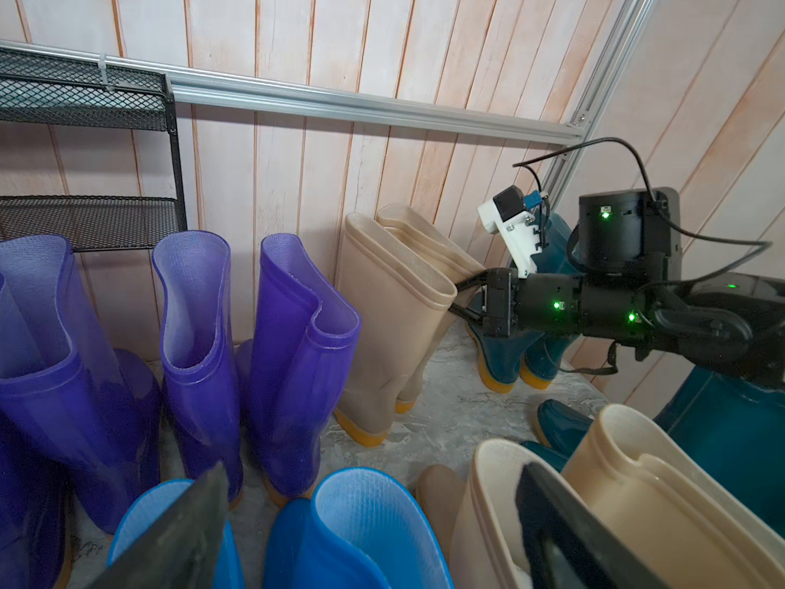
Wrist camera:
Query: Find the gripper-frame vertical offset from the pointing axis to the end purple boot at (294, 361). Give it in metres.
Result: The gripper's vertical error to the end purple boot at (294, 361), expressed in its own frame, is 0.105 m down.
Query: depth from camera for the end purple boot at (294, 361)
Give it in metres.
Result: The end purple boot at (294, 361) has a depth from the camera of 0.298 m.
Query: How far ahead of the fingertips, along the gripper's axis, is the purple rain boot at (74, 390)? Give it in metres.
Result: In the pointing direction, the distance still to close between the jaws and the purple rain boot at (74, 390) is 0.102 m.
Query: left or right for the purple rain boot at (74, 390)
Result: The lateral correction needed for the purple rain boot at (74, 390) is to the left.
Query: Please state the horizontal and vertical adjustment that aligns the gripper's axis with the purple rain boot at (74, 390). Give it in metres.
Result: The in-plane displacement from the gripper axis to the purple rain boot at (74, 390) amounts to 0.180 m to the left and 0.067 m down.
